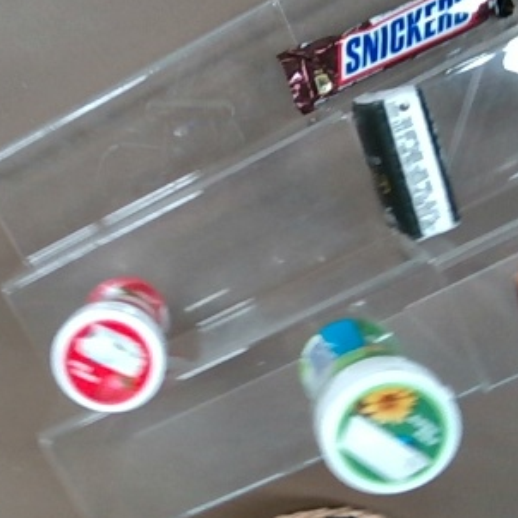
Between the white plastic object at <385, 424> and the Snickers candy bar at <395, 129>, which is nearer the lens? The white plastic object
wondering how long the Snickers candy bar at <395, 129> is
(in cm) 7.5 cm
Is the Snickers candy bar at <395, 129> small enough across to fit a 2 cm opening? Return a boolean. False
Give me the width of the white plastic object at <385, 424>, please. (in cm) 5.6 cm
